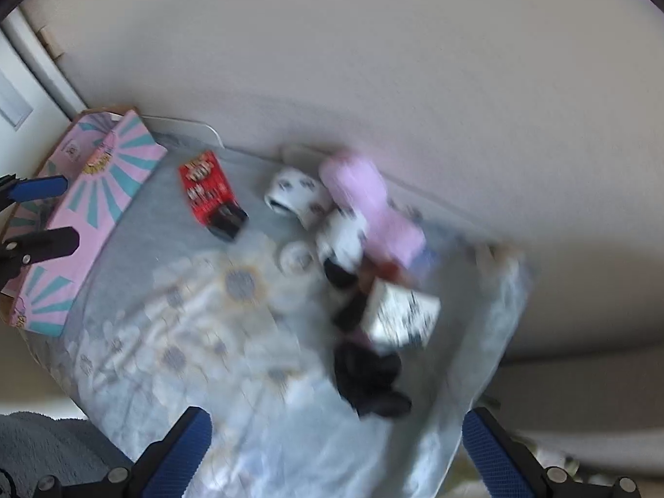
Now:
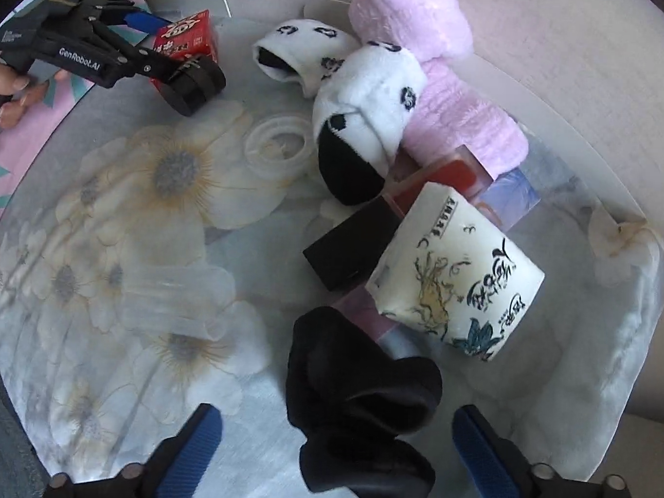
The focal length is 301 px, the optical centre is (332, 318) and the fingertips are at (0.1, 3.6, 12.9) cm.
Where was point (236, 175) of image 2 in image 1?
[279, 282]
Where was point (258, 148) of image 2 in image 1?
[286, 264]
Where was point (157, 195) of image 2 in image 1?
[233, 298]
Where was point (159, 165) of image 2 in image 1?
[226, 279]
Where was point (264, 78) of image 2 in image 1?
[272, 212]
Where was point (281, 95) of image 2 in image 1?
[287, 225]
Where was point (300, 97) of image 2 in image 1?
[301, 228]
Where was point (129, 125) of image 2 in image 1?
[185, 248]
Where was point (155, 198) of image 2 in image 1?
[232, 300]
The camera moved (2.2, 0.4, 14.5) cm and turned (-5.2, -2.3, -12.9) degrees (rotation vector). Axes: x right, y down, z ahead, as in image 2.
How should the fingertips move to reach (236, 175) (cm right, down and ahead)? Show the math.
In image 1: (279, 282)
Lens distortion: too large to triangulate
Depth by eye ≈ 13.4 cm
Right of the camera ≈ -4.9 cm
Down from the camera ≈ -7.3 cm
Offset = (right, down, depth) − fingertips = (-4.9, -7.3, 13.4) − (0.1, 3.6, 12.9) = (-5.0, -10.9, 0.5) cm
Would closing now pinch that exact spot? no
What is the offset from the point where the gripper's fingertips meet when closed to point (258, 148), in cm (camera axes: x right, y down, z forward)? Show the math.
In image 1: (286, 264)
Lens distortion: too large to triangulate
Depth by eye ≈ 13.5 cm
Right of the camera ≈ -3.9 cm
Down from the camera ≈ -8.9 cm
Offset = (right, down, depth) − fingertips = (-3.9, -8.9, 13.5) − (0.1, 3.6, 12.9) = (-4.0, -12.5, 0.6) cm
Would closing now pinch that exact spot? no
